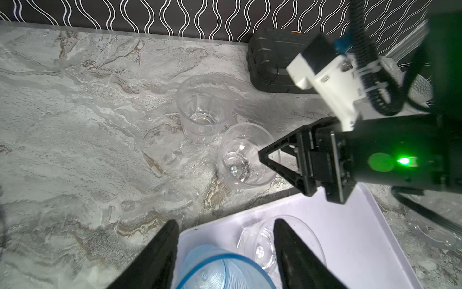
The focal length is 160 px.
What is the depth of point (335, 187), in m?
0.157
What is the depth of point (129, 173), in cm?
25.0
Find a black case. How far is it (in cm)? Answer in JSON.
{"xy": [275, 45], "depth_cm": 35.8}
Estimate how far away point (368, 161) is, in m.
0.143
